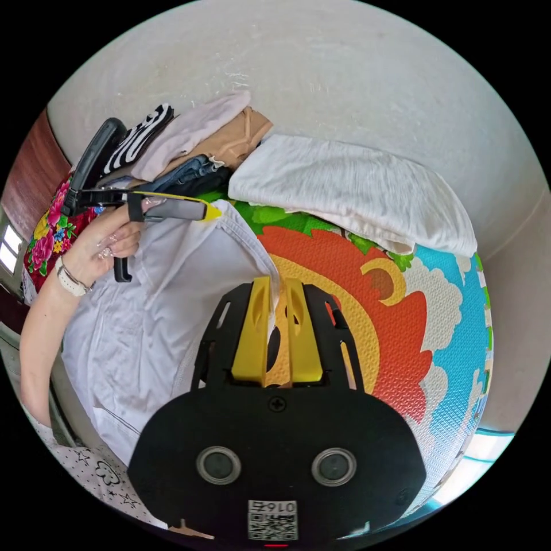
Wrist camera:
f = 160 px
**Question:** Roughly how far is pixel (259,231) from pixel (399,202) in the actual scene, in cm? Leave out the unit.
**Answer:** 28.5

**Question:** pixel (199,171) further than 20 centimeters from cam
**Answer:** yes

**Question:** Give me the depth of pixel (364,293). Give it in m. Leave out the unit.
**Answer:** 0.236

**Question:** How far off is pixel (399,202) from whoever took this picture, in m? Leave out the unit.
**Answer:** 0.238

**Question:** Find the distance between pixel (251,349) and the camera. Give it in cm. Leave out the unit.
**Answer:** 6.9

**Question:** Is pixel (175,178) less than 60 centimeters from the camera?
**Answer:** yes

